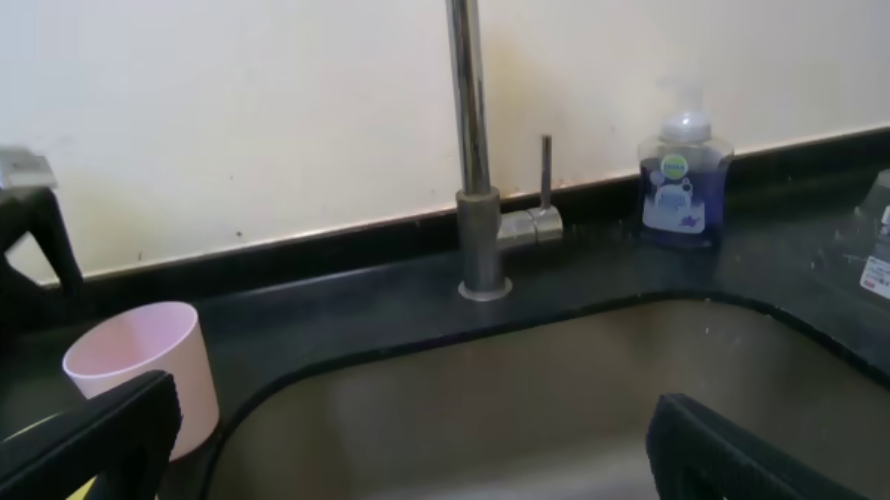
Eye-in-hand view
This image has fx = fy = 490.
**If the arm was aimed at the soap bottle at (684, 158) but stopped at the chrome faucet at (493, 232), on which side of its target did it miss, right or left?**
left

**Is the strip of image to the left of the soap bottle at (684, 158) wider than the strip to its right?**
yes

